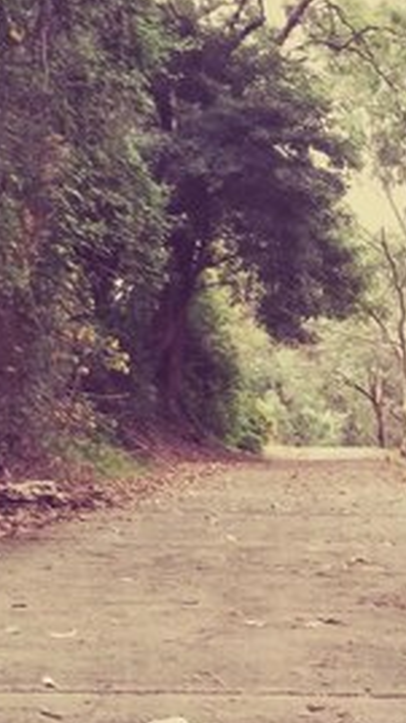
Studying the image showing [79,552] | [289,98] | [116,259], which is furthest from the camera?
[289,98]

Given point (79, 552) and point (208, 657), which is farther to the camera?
point (79, 552)

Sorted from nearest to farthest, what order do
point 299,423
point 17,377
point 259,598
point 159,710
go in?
point 159,710 → point 259,598 → point 17,377 → point 299,423

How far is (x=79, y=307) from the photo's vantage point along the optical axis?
42.3 ft

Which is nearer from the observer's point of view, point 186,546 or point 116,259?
point 186,546

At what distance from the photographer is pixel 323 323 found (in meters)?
46.5

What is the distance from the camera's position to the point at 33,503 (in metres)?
9.44

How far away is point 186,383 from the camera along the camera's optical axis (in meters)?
26.5

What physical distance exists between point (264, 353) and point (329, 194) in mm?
26253

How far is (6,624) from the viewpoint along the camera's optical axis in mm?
4763

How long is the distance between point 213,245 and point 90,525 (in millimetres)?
17040

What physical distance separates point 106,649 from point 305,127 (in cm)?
1958

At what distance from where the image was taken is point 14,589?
566 cm

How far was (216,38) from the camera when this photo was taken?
77.4 ft

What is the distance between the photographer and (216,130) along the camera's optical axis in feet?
73.4

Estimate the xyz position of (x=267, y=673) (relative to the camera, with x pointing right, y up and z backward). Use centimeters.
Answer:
(23, -111, -401)

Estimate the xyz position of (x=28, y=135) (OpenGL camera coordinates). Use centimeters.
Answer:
(-152, 195, -1043)

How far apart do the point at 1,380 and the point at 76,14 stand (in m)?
3.37

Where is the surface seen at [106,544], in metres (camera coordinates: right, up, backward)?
(-0.64, -1.22, -7.60)

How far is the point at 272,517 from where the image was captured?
999 cm

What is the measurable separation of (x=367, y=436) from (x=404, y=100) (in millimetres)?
31503

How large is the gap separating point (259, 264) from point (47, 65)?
1444 cm
